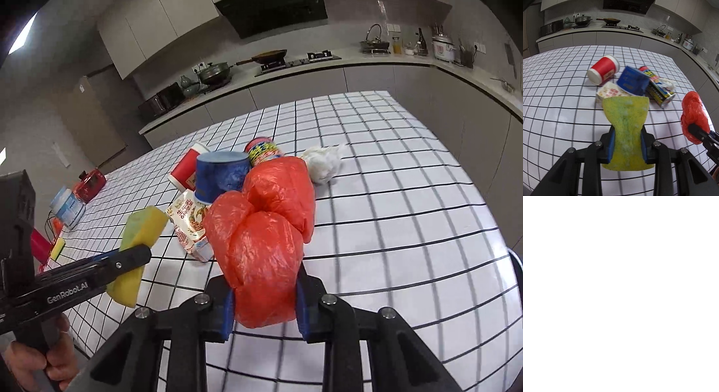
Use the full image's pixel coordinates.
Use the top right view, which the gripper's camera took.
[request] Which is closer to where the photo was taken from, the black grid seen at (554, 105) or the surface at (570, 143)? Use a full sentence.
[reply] In the depth comparison of the black grid seen at (554, 105) and the surface at (570, 143), the closer one is the surface at (570, 143).
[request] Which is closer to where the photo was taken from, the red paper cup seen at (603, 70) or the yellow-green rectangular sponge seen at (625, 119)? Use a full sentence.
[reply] In the depth comparison of the red paper cup seen at (603, 70) and the yellow-green rectangular sponge seen at (625, 119), the closer one is the yellow-green rectangular sponge.
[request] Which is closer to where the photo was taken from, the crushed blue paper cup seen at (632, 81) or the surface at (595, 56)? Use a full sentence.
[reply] In the depth comparison of the crushed blue paper cup seen at (632, 81) and the surface at (595, 56), the closer one is the crushed blue paper cup seen at (632, 81).
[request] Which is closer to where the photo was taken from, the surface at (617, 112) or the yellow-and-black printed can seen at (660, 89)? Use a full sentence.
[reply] In the depth comparison of the surface at (617, 112) and the yellow-and-black printed can seen at (660, 89), the closer one is the surface at (617, 112).
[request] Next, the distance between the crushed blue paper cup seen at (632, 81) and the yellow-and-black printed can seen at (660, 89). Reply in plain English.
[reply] Straight-line distance, the crushed blue paper cup seen at (632, 81) to the yellow-and-black printed can seen at (660, 89): 7.9 centimeters.
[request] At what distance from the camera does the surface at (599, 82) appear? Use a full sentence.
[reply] The z-distance from the camera to the surface at (599, 82) is 23.8 centimeters.
